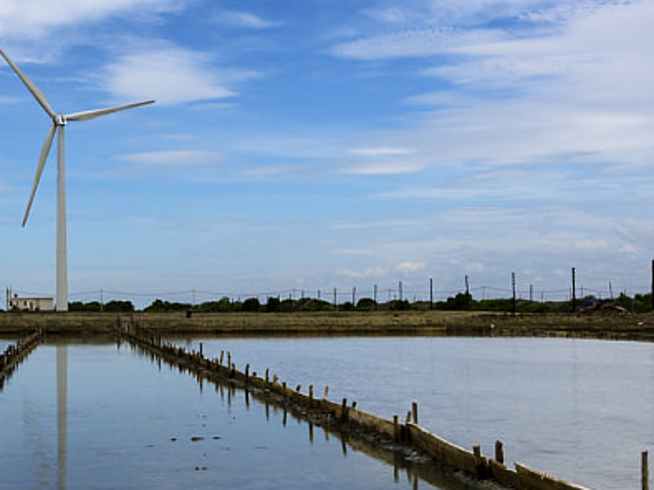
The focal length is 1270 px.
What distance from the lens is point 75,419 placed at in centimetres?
2965

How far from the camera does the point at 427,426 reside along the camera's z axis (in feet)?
97.1

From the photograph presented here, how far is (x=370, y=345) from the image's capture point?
231ft

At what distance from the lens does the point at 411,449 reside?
81.0ft

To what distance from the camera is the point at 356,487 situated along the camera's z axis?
20397mm

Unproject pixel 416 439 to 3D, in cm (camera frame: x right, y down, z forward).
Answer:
(153, 365, 2447)

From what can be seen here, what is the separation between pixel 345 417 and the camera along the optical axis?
28.6m

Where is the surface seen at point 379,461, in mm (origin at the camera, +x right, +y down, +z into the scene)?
(841, 3938, 23675)

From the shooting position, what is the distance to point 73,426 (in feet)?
92.5

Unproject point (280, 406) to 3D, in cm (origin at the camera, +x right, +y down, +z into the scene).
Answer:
(-136, 426, 3383)

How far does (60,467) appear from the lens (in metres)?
21.5

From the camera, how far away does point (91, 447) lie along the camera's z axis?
24.2 meters
